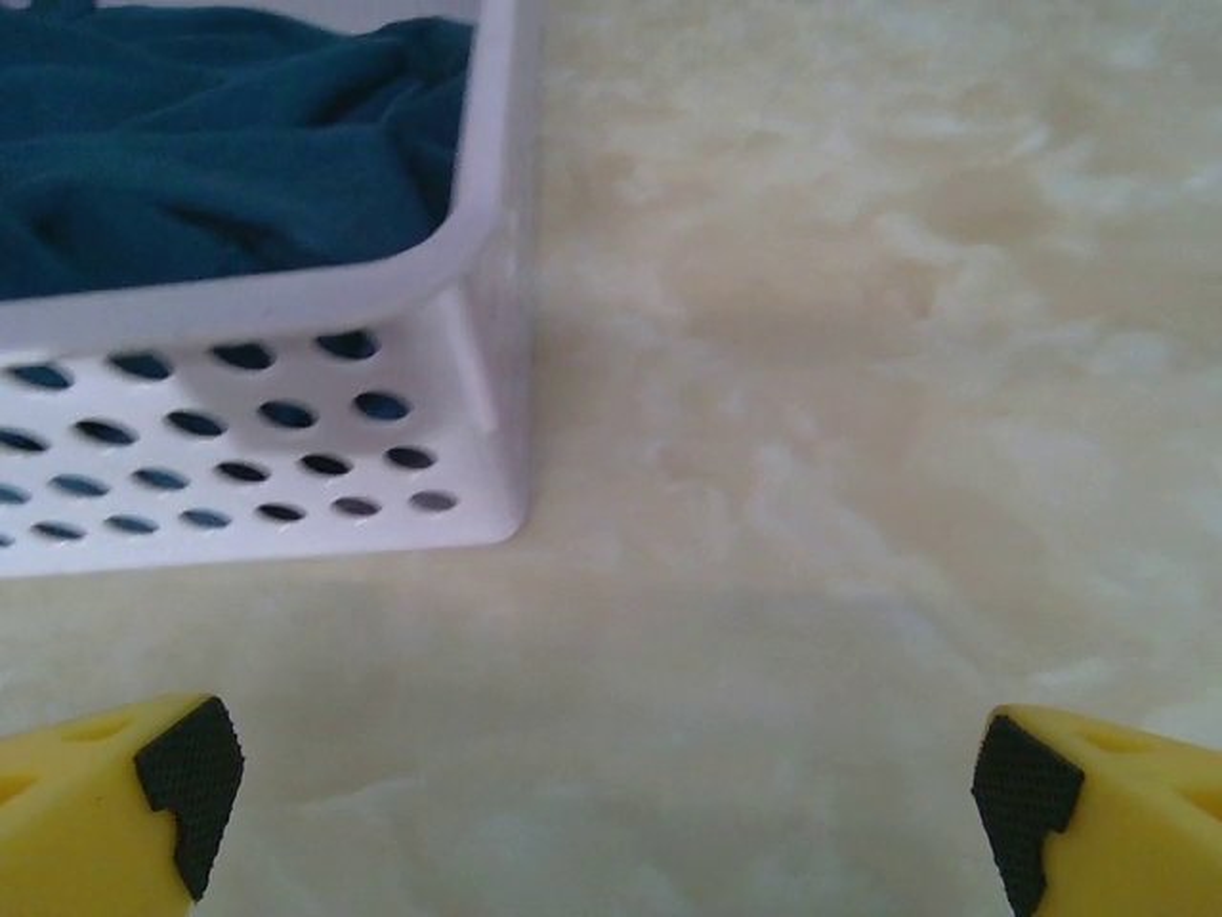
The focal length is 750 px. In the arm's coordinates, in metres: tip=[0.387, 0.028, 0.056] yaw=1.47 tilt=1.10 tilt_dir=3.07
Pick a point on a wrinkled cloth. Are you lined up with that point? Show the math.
Wrinkled cloth: at (184, 144)
Where the gripper would land if lowered vertically: (616, 816)
Error right in the image ≈ -0.093 m
Error up in the image ≈ 0.125 m
Image right, in the arm's axes = (cos(yaw), sin(yaw)) = (cos(1.47), sin(1.47)) = (0.101, 0.995)
Image up, in the arm's axes = (-sin(yaw), cos(yaw)) = (-0.995, 0.101)
Move = error right · image right + error up · image up = -0.093 · (0.101, 0.995) + 0.125 · (-0.995, 0.101) = (-0.134, -0.080) m
Goal = tip + move = (0.387, 0.028) + (-0.134, -0.080) = (0.253, -0.052) m
Distance to move = √((-0.134)² + (-0.080)²) = 0.156 m
Lined up (within 0.02 m)? 0.156 ≥ 0.02, so no
